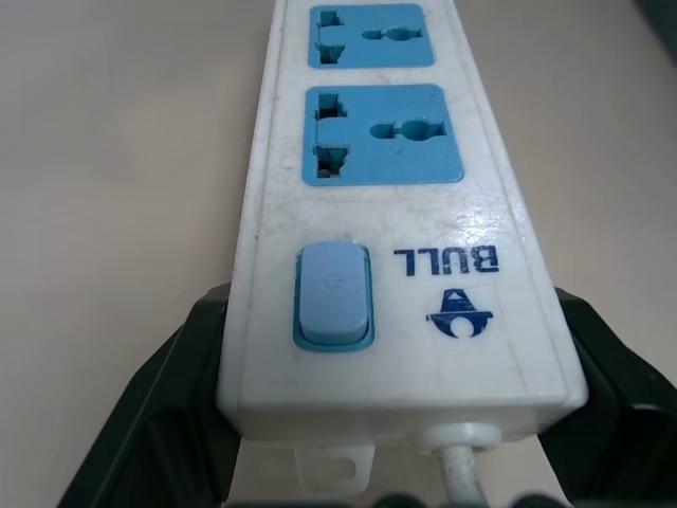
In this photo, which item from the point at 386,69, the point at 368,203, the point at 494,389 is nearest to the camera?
the point at 494,389

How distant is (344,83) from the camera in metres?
0.108

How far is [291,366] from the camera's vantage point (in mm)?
65

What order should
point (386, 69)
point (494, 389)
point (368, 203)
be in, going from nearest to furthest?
point (494, 389), point (368, 203), point (386, 69)

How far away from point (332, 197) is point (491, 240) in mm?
31

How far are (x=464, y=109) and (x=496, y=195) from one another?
1.16 inches

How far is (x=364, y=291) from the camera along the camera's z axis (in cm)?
6.9

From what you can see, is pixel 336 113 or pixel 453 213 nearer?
pixel 453 213

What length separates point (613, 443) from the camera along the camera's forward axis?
61 millimetres

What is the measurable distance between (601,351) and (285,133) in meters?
0.076

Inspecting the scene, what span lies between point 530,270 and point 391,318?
0.026 meters

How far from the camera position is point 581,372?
0.208 ft

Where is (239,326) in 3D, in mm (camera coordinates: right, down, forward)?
(-16, 12, 69)

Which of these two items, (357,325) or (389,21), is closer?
(357,325)

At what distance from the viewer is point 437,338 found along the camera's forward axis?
2.64 inches

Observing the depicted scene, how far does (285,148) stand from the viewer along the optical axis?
9.3 centimetres

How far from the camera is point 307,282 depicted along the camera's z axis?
0.069 metres

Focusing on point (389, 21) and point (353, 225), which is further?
point (389, 21)

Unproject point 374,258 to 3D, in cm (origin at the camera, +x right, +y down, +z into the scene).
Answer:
(0.7, 0.1, 7.6)

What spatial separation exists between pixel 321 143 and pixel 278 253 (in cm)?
3.1

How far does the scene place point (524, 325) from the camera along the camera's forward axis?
0.067 m

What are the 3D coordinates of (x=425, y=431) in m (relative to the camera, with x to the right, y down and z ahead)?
(0.014, 0.029, 0.068)
